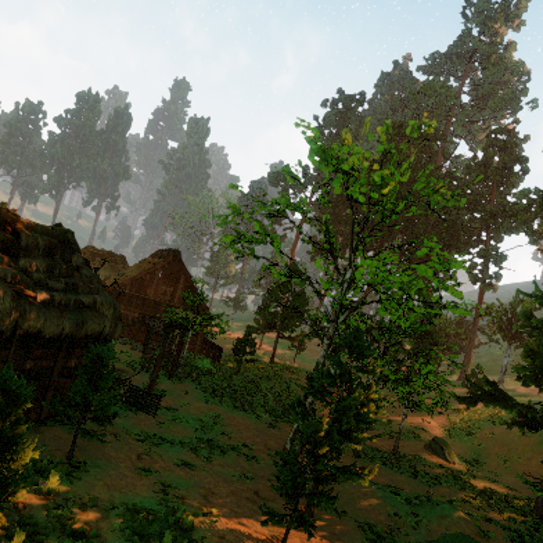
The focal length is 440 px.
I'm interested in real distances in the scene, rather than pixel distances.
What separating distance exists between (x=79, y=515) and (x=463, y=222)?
161 feet

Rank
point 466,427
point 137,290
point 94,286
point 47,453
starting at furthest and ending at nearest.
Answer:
1. point 137,290
2. point 466,427
3. point 94,286
4. point 47,453

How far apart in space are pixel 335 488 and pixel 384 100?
75.6 meters

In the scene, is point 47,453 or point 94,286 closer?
point 47,453

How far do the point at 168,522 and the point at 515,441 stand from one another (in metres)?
25.2

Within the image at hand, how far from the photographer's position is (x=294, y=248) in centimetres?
6561

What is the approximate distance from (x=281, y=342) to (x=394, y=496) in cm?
4315

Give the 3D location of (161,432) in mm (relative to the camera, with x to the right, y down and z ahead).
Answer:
(-4561, 6704, 17751)

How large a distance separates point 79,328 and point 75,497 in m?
5.44

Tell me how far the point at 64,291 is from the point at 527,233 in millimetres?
45706

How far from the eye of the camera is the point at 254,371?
107ft

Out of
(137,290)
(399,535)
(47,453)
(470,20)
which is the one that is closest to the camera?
(47,453)

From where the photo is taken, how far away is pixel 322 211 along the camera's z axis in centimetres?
6153

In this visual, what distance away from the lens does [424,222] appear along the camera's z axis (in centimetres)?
5075

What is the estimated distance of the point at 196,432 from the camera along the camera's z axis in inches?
734

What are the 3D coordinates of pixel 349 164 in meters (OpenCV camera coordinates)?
(2.64, -3.58, 15.45)

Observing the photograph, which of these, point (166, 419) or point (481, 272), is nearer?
point (166, 419)

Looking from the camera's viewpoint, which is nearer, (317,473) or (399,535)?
(317,473)

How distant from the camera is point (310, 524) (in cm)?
1020

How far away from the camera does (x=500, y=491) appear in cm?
2227

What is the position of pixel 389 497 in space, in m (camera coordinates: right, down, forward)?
(4.39, 8.46, 15.97)

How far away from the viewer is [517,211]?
45.8 meters

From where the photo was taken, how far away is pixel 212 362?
3140cm
